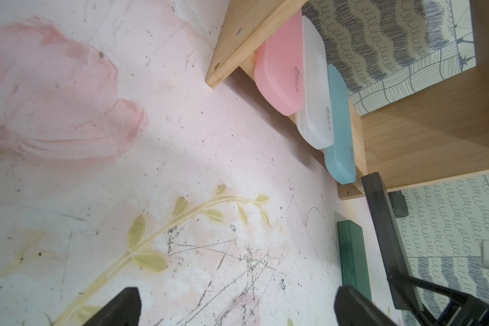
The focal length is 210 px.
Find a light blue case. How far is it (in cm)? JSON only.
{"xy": [339, 157], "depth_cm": 30.9}
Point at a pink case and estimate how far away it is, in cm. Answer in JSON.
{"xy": [280, 62], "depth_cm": 24.2}
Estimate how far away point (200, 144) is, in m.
0.24
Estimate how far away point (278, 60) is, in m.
0.24
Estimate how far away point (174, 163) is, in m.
0.21
